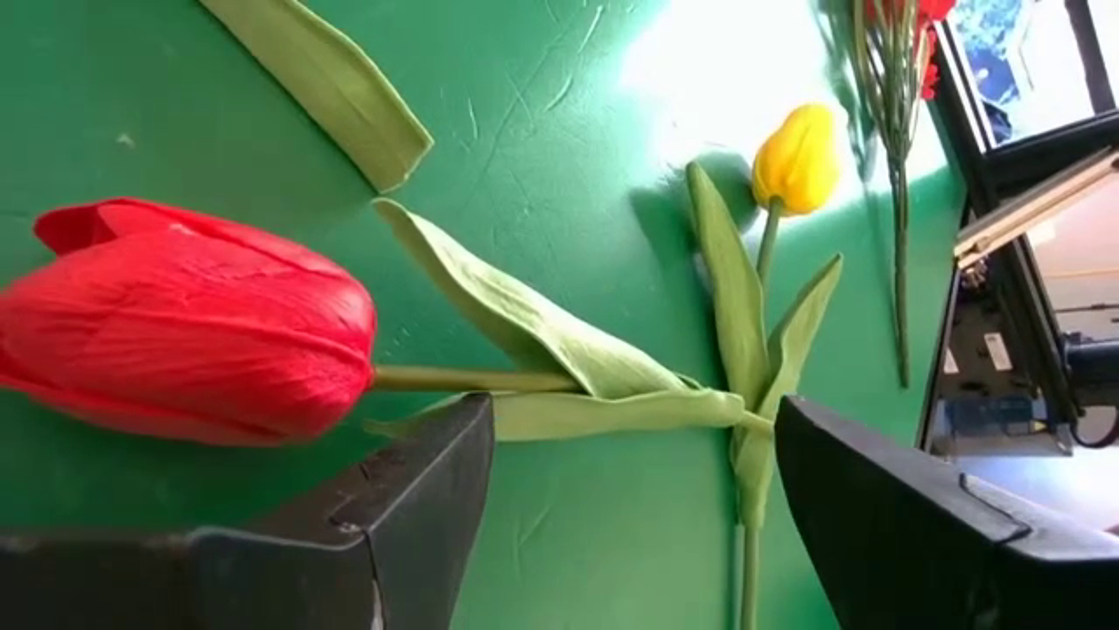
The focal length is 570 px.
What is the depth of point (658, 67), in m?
0.202
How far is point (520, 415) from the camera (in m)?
0.115
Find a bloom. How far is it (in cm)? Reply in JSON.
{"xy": [184, 343], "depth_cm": 7.5}
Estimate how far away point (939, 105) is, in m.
0.489
